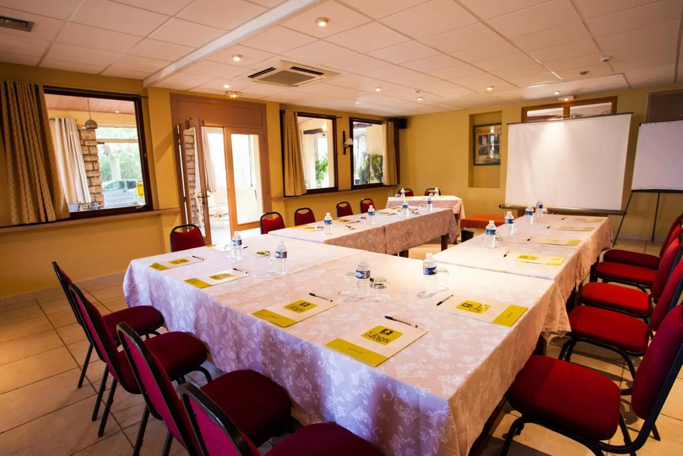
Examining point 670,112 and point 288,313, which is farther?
point 670,112

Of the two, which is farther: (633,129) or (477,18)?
(633,129)

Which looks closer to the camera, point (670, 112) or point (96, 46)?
point (96, 46)

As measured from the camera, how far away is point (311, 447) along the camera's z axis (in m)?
1.18

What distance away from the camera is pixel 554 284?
1.98 m

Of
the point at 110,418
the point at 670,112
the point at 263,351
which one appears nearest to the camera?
the point at 263,351

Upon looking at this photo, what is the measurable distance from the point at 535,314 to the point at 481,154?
7.40 m

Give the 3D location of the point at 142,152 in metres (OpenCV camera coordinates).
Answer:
(-2.79, -1.05, 4.92)

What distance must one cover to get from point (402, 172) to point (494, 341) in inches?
332

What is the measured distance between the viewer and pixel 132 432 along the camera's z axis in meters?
2.00

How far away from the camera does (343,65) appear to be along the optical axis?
4208mm

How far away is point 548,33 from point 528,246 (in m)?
2.08

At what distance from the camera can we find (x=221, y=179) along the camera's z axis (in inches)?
344

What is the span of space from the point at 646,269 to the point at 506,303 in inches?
97.1

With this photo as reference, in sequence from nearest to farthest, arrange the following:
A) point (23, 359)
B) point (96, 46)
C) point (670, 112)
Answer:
point (23, 359)
point (96, 46)
point (670, 112)

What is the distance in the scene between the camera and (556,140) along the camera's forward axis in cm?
690

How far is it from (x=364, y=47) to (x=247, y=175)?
14.7 feet

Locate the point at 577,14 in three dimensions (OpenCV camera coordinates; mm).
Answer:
(1920, -1736, 2984)

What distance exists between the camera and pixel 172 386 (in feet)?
3.56

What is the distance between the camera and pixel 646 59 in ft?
14.3

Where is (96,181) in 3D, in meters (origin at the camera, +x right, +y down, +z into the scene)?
(-4.16, -0.78, 5.95)

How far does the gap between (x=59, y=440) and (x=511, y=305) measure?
8.29ft

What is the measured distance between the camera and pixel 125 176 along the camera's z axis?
5.16 meters
